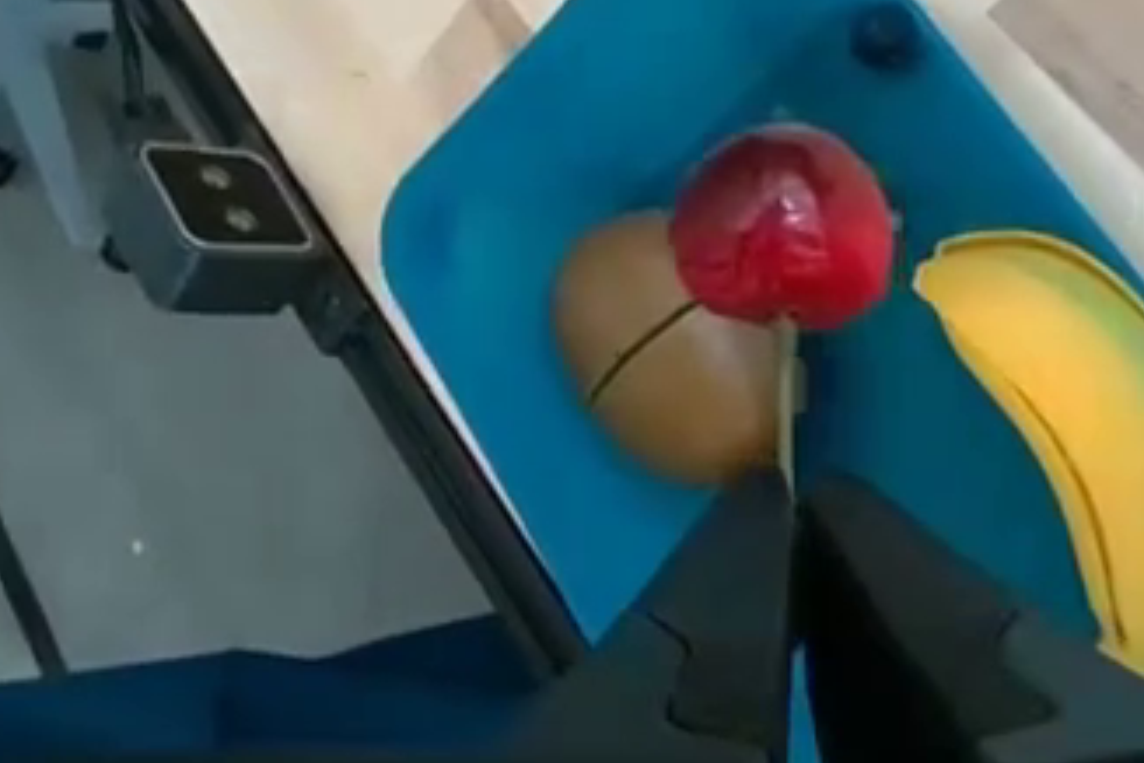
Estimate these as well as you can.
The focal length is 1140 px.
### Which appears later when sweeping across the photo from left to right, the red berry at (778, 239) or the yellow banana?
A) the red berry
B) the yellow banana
B)

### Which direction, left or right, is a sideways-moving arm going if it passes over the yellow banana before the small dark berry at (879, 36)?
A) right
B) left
B)

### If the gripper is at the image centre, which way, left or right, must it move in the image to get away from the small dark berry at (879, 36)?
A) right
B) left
B)

